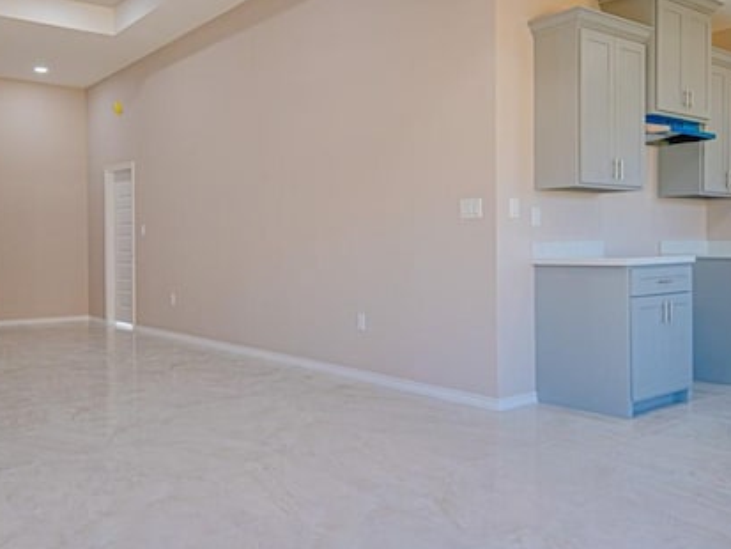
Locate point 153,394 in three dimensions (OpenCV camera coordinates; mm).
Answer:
(-1444, 812, 4568)

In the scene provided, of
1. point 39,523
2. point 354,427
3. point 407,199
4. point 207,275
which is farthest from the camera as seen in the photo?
point 207,275

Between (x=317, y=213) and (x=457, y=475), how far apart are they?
2.76m

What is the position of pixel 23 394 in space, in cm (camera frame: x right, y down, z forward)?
(-233, 82, 450)

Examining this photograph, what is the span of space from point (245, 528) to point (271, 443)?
103cm

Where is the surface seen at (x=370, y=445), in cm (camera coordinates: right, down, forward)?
(2, 86, 353)

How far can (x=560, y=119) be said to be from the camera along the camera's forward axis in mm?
4308

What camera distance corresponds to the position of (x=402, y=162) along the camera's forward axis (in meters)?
4.74

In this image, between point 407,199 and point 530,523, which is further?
point 407,199

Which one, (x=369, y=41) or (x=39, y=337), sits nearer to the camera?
(x=369, y=41)

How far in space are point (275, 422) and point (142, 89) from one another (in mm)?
5110

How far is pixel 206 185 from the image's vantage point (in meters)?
6.61

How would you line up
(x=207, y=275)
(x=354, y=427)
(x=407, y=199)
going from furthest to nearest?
(x=207, y=275)
(x=407, y=199)
(x=354, y=427)

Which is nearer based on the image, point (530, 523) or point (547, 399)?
point (530, 523)

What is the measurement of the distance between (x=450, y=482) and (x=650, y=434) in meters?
1.38

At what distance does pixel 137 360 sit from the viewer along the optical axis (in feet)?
19.2

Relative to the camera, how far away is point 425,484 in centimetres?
299

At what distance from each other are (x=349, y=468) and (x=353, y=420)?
0.83 m

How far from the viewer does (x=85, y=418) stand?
3.89 m

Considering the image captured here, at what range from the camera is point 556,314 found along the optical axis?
4.39 metres

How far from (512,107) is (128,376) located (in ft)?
11.1

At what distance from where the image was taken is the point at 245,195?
20.1 feet

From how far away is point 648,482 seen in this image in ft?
10.1
